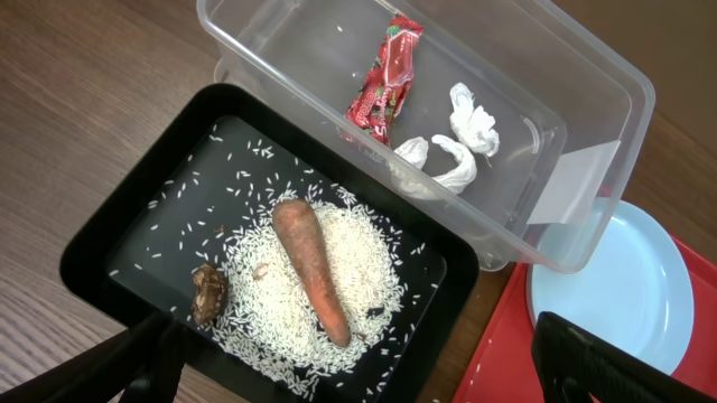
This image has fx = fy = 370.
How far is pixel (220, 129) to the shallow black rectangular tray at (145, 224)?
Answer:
About 10.1 cm apart.
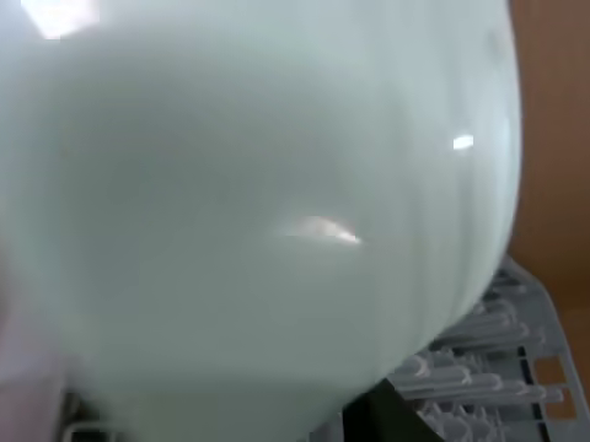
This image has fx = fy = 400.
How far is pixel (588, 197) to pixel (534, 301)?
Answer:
About 15.9 cm apart.
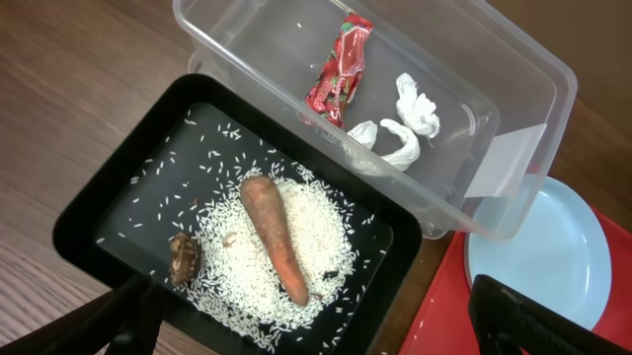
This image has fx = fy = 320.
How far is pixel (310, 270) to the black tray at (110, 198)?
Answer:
About 19.6 cm apart.
